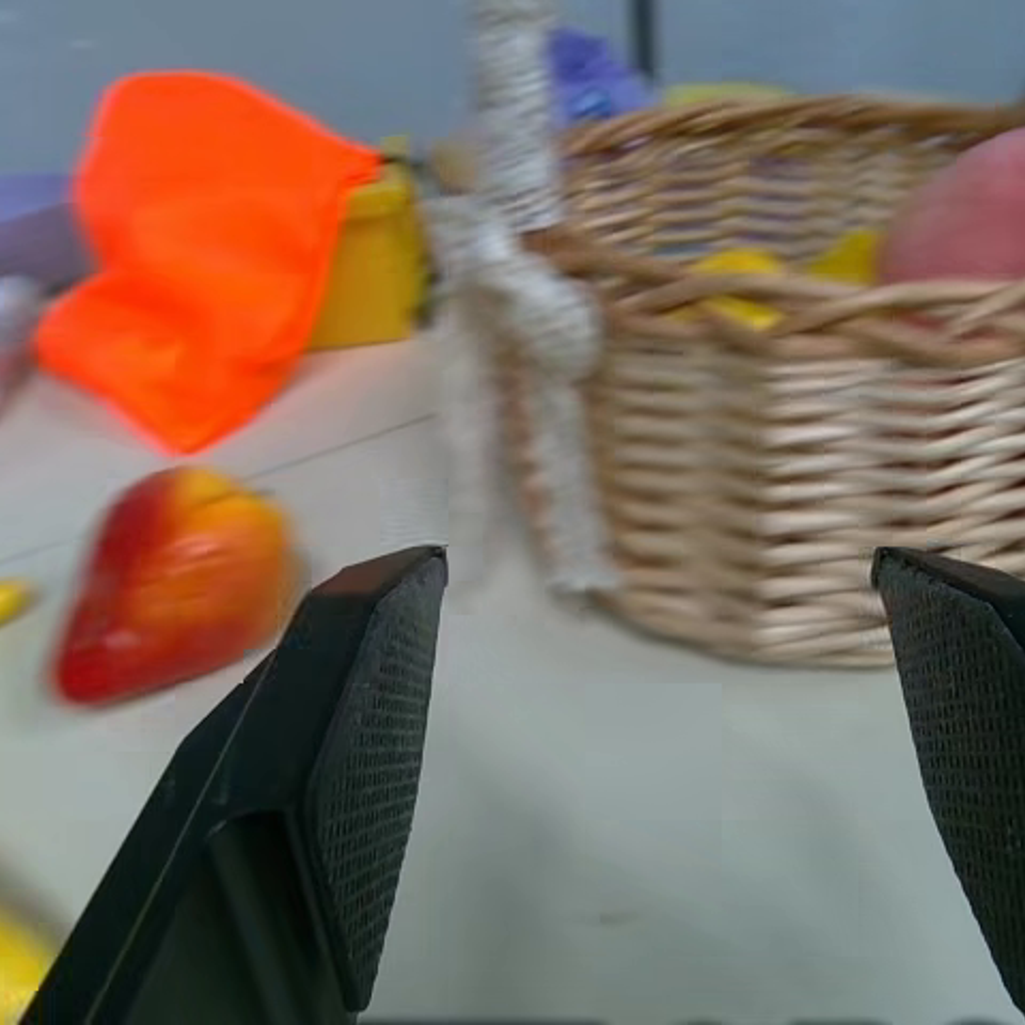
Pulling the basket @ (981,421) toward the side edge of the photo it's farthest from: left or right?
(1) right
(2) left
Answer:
2
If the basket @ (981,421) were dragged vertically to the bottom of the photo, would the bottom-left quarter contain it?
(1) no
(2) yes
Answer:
1
